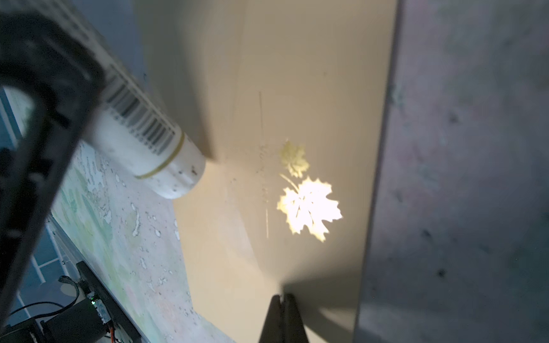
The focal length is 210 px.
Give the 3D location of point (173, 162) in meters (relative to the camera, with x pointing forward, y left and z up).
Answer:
(0.080, 0.037, 0.003)

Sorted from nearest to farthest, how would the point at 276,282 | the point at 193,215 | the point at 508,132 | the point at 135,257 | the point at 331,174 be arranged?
the point at 508,132 → the point at 331,174 → the point at 276,282 → the point at 193,215 → the point at 135,257

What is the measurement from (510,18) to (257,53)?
0.057 metres

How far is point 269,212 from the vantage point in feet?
0.282

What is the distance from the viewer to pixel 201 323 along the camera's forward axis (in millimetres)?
158

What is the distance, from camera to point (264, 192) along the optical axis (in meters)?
0.085

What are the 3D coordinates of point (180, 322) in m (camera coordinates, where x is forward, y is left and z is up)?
(0.184, 0.082, -0.124)

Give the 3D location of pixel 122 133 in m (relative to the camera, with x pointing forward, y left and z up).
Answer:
(0.067, 0.046, 0.011)

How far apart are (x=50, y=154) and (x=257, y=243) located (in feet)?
0.236

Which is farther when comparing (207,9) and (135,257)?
(135,257)

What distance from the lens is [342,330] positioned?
7.9 cm

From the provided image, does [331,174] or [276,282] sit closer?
[331,174]

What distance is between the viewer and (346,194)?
6.5 cm

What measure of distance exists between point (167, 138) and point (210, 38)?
37mm

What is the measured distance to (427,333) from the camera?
6.1 cm

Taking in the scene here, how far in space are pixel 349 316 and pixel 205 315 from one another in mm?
114

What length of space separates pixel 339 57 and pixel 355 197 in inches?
1.42

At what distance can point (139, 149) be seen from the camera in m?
0.072

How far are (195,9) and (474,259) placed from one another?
0.111m

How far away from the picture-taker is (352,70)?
0.055 metres

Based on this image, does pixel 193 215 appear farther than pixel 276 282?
Yes

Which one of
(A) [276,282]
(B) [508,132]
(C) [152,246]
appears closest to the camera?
(B) [508,132]

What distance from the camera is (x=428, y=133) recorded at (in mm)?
51
